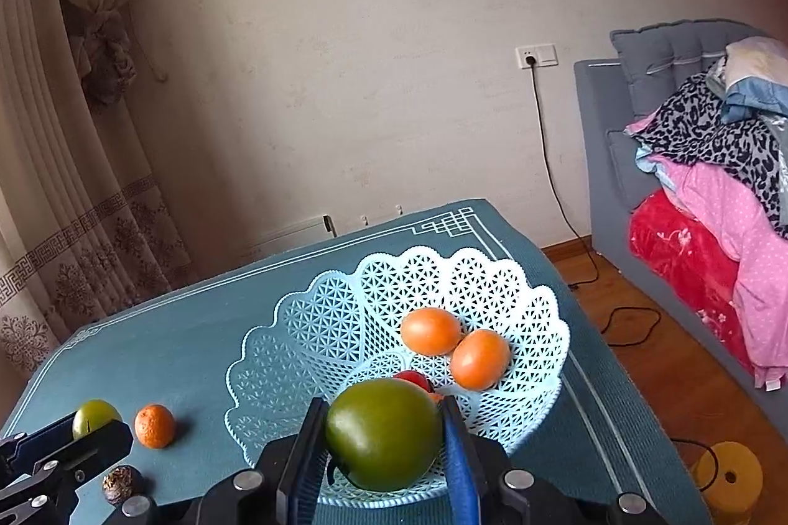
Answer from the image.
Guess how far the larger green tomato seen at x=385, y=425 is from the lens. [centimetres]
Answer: 10.1 cm or so.
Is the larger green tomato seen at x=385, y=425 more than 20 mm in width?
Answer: Yes.
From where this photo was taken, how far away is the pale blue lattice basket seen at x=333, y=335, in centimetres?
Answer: Depth: 31.2 cm.
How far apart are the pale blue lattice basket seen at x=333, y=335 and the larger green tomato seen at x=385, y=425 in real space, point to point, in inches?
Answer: Best guess: 8.5 in.
